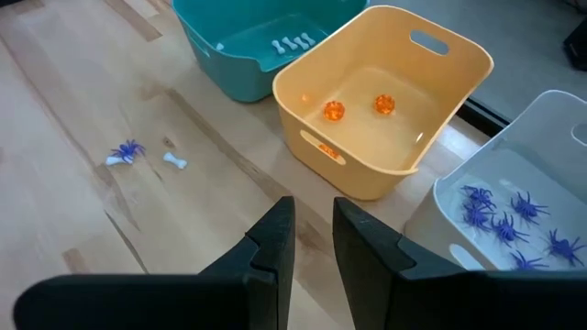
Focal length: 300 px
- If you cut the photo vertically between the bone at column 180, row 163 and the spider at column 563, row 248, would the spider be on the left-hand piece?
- no
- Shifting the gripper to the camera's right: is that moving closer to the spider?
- yes
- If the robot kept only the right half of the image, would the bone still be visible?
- no
